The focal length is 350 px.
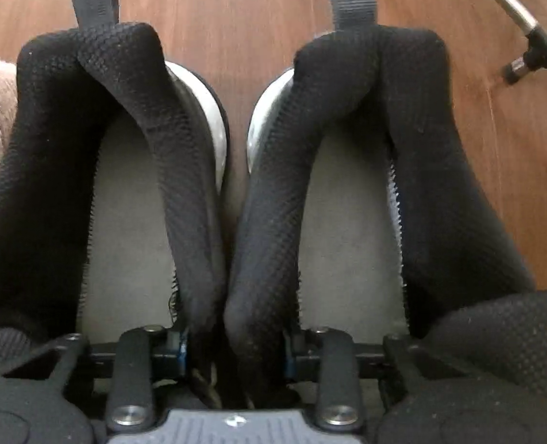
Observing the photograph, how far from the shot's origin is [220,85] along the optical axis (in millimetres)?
349

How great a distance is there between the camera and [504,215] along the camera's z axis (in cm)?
27.7

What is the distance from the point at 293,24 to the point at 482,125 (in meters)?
0.238

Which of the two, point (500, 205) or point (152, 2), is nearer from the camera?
point (500, 205)

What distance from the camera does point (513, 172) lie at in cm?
28.8

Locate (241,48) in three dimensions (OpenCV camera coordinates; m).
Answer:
(-0.032, -0.197, 0.364)

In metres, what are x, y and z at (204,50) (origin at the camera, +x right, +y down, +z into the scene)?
(-0.075, -0.198, 0.366)

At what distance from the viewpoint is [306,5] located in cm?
37.7

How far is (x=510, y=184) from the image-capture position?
285mm

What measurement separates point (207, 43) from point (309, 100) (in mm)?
322

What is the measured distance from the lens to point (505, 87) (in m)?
0.315

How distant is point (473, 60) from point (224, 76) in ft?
0.944

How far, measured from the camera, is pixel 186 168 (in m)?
0.107

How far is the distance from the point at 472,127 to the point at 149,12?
1.388 feet

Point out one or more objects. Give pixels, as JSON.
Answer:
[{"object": "chrome rack", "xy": [512, 9]}]

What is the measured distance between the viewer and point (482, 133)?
30.3 cm
